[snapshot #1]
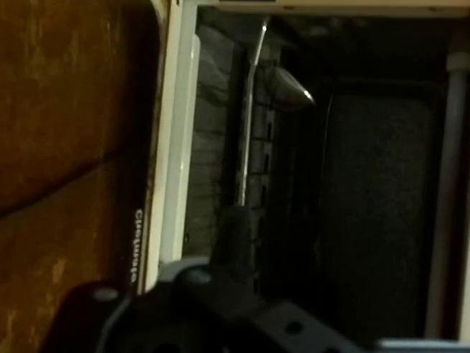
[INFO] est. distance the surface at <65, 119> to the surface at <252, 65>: 13.9 cm.
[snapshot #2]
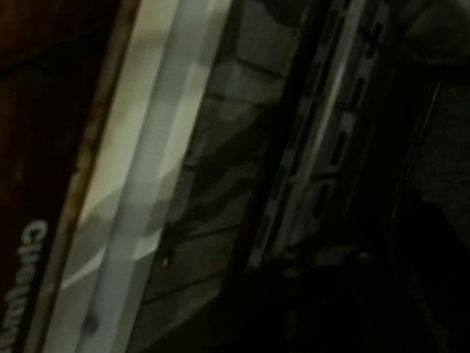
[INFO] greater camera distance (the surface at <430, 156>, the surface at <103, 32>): The surface at <430, 156>.
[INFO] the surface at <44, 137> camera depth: 13.8 cm.
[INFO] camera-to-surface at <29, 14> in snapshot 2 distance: 12.1 cm.
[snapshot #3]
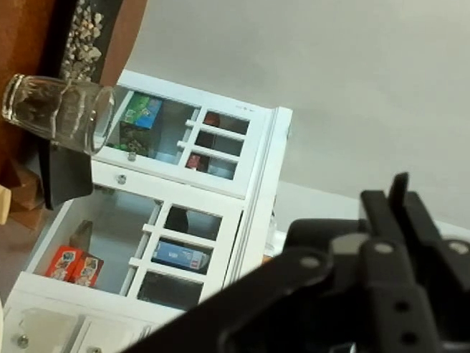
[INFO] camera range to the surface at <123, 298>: 184.6 cm.
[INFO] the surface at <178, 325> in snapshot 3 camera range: 10.1 cm.
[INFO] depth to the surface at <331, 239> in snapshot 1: 50.0 cm.
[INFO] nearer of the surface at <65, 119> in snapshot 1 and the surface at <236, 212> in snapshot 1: The surface at <236, 212> in snapshot 1.
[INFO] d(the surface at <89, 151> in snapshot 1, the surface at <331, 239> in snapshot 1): 29.4 cm.
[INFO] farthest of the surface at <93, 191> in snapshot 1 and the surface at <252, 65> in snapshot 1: The surface at <252, 65> in snapshot 1.
